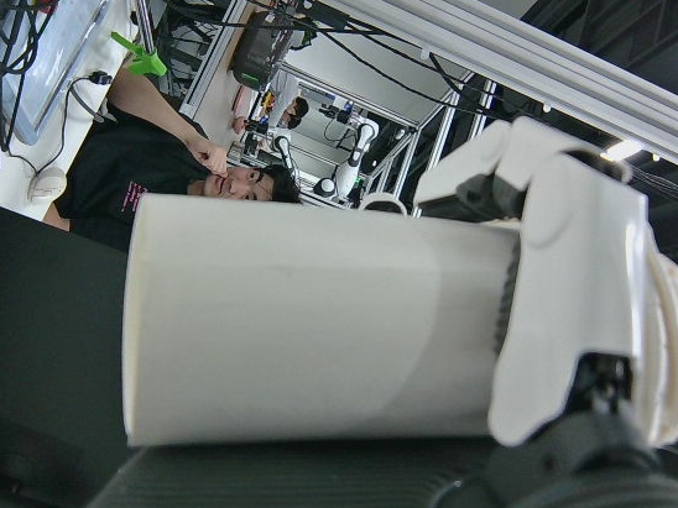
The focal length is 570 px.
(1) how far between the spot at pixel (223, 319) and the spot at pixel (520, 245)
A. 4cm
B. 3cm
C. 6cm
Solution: C
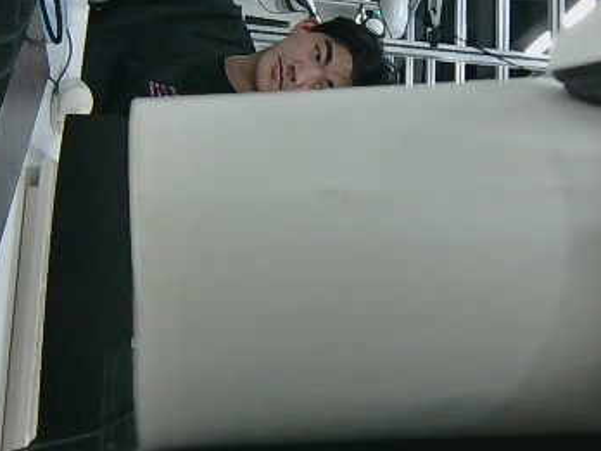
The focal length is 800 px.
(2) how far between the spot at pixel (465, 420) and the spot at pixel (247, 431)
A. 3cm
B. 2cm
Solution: A
